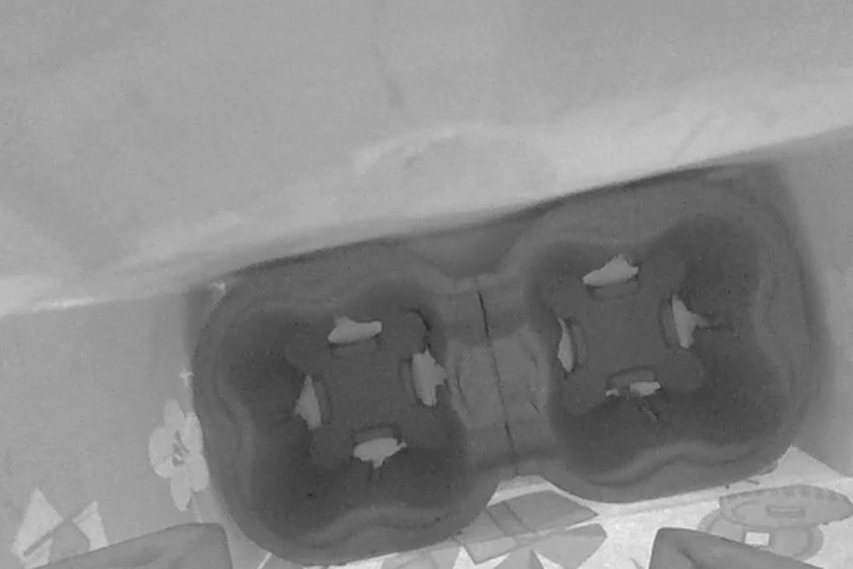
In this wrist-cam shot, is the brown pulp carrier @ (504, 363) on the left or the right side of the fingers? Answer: right
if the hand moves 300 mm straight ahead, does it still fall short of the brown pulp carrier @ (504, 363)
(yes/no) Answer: no
